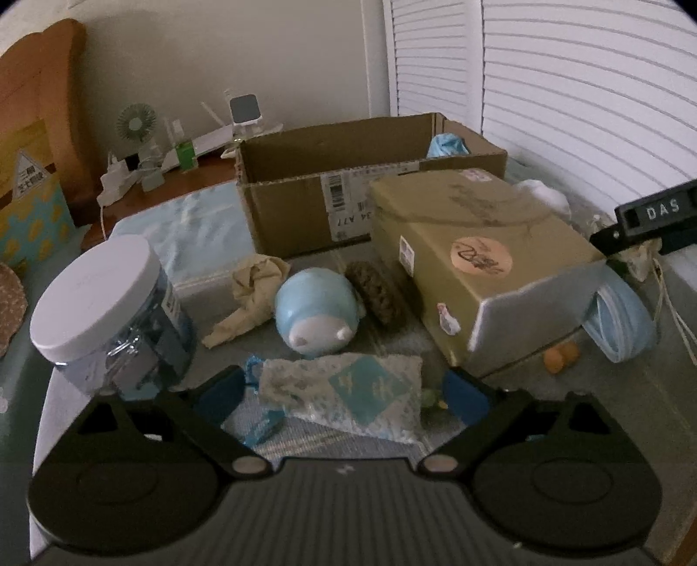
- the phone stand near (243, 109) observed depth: 609 millimetres
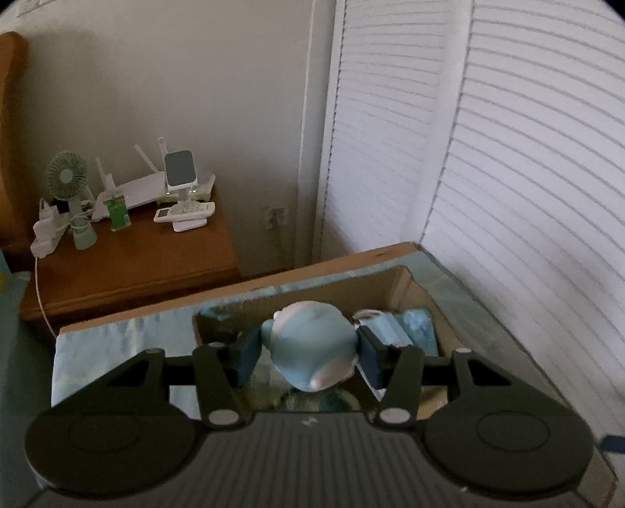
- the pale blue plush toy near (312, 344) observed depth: 117 millimetres
